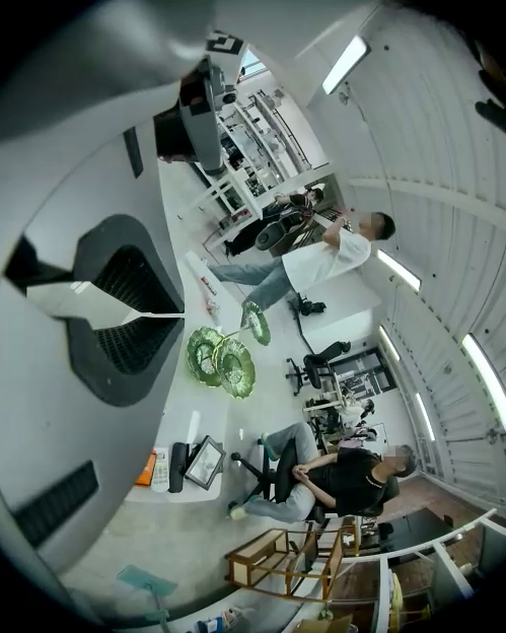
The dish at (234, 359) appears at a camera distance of 0.52 m.
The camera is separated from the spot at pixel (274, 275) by 1.14 m.
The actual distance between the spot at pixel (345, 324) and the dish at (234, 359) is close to 4.73 m.
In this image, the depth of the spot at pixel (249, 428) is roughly 1.21 m.
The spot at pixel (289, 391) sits 2.29 m from the camera.
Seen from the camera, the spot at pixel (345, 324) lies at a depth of 4.26 m.
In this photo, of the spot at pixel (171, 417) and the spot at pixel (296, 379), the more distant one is the spot at pixel (296, 379).
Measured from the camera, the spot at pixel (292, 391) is 2.39 m away.
